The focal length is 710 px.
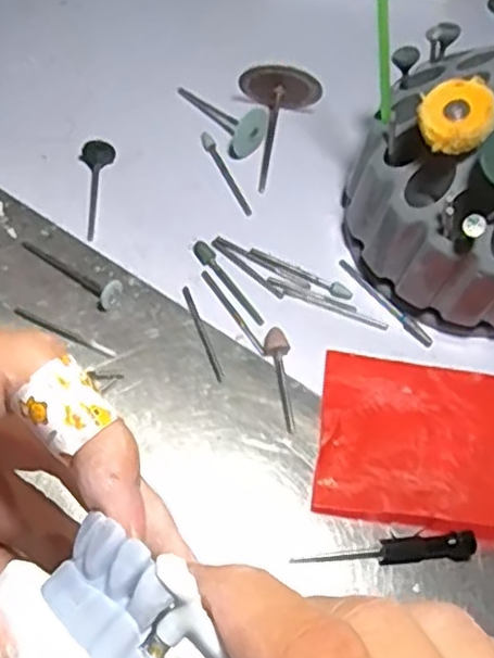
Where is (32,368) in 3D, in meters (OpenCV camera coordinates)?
(-0.045, 0.008, 0.147)

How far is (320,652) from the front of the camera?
0.114 m

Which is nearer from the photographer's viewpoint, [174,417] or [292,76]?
[174,417]

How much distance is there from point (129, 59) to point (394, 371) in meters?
0.190

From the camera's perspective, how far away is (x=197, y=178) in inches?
12.47

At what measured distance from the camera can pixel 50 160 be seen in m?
0.310

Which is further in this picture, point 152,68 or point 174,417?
point 152,68

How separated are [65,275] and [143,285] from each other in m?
0.031

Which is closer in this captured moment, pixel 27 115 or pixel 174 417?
pixel 174 417

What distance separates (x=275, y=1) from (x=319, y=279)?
159 millimetres

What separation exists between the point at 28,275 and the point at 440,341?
6.51 inches

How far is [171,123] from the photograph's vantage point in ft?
1.077

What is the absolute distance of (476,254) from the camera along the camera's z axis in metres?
0.255

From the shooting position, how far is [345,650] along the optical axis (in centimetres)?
11.6

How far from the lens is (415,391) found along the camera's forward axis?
27.9 centimetres

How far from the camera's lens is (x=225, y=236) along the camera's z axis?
303 mm

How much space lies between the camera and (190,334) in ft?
0.913

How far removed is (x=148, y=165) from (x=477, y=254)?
5.61 inches

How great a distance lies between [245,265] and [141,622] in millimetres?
190

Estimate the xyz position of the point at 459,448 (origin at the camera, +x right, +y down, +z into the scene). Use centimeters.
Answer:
(7.8, 4.5, 26.5)

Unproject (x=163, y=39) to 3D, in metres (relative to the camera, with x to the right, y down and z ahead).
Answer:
(-0.040, -0.133, 0.353)

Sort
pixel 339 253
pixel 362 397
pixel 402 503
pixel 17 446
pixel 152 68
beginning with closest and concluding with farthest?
1. pixel 17 446
2. pixel 402 503
3. pixel 362 397
4. pixel 339 253
5. pixel 152 68

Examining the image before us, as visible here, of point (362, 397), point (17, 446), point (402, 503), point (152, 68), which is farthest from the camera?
point (152, 68)
